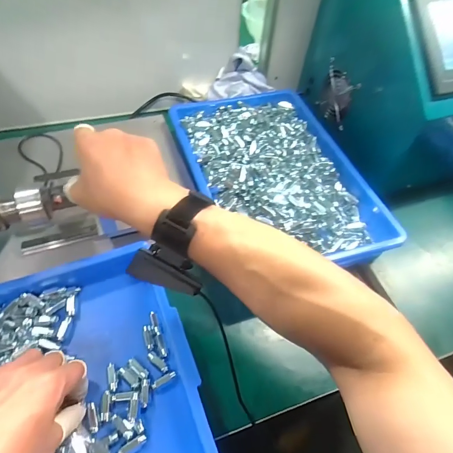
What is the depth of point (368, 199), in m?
0.499
